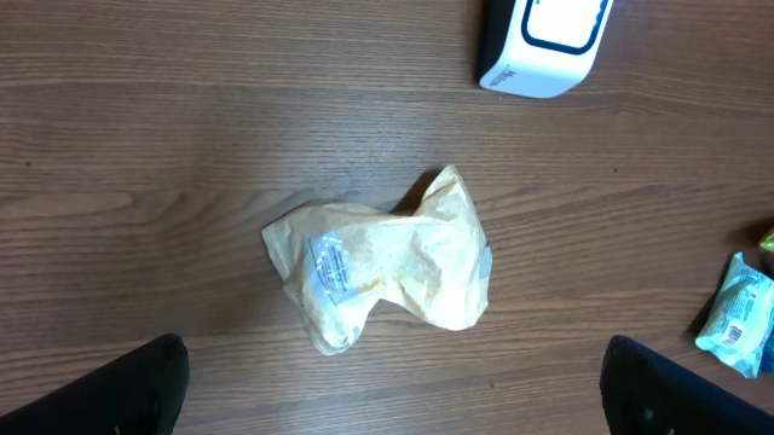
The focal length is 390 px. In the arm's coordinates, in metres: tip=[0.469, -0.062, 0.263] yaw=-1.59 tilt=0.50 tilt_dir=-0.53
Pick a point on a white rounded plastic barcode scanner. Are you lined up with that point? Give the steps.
White rounded plastic barcode scanner: at (541, 32)
Spot straight below the gripper: (314, 252)
Error right in the image ~ 0.180 m
Error up in the image ~ 0.184 m
Image right, in the arm's axes = (cos(yaw), sin(yaw)) = (cos(-1.59), sin(-1.59)) = (-0.019, -1.000)
Image up, in the arm's axes = (-sin(yaw), cos(yaw)) = (1.000, -0.019)
Move = error right * image right + error up * image up = 0.180 * (-0.019, -1.000) + 0.184 * (1.000, -0.019) = (0.181, -0.183) m
Goal = tip + move = (0.469, -0.062) + (0.181, -0.183) = (0.650, -0.245) m
Distance to move = sqrt(0.181**2 + (-0.183)**2) = 0.257 m
Lined up (within 0.02 m)? 0.257 >= 0.02, so no
